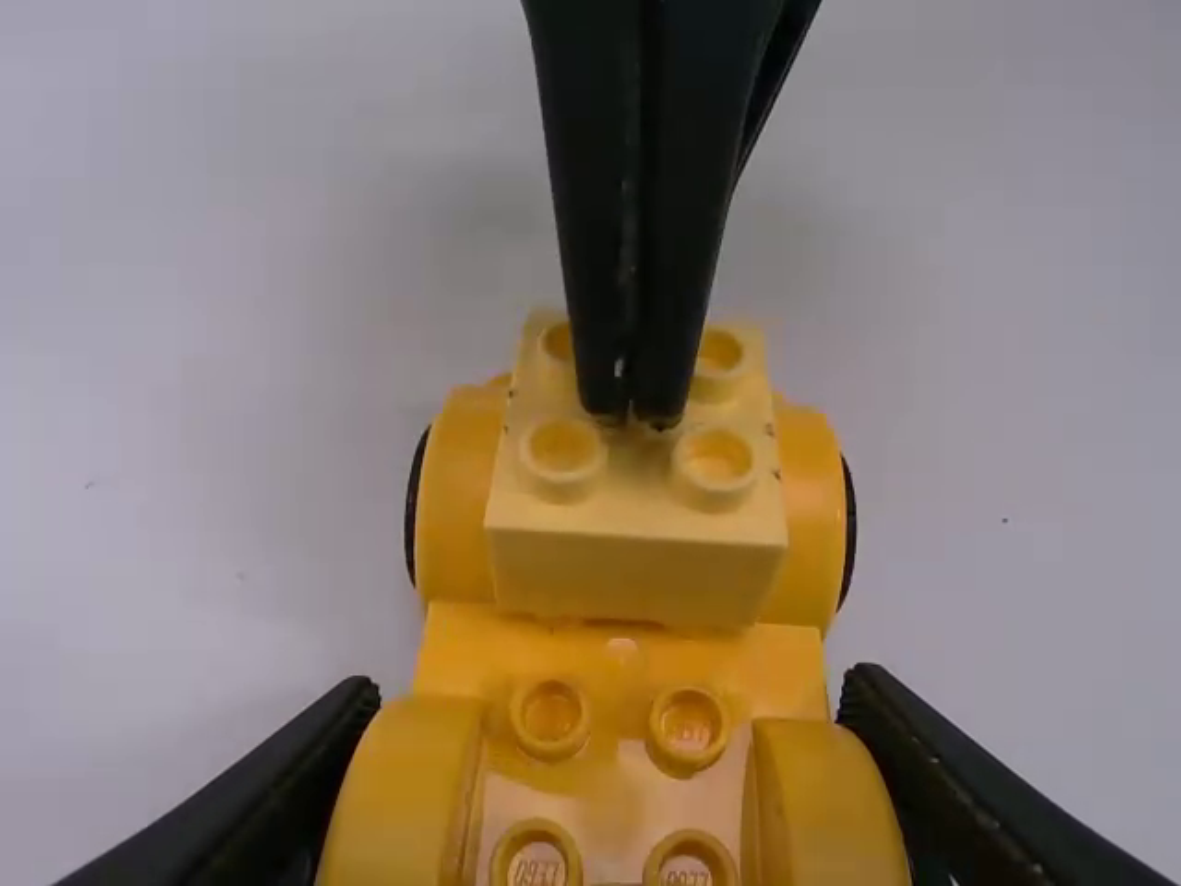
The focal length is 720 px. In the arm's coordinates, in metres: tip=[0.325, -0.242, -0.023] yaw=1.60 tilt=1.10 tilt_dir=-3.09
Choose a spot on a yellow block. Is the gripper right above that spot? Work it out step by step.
Yellow block: at (637, 525)
Going straight down, the gripper lands at: (609, 711)
Gap right in the image: about 0.005 m
Gap up in the image: about 0.011 m
Image right, in the arm's axes = (cos(yaw), sin(yaw)) = (cos(1.60), sin(1.60)) = (-0.029, 1.000)
Image up, in the arm's axes = (-sin(yaw), cos(yaw)) = (-1.000, -0.029)
Move = gap right * image right + gap up * image up = 0.005 * (-0.029, 1.000) + 0.011 * (-1.000, -0.029) = (-0.011, 0.005) m
New position = tip + move = (0.325, -0.242) + (-0.011, 0.005) = (0.314, -0.237) m
Length of the move = sqrt((-0.011)^2 + 0.005^2) = 0.012 m
Lined up (within 0.02 m)? 0.012 < 0.02, so yes
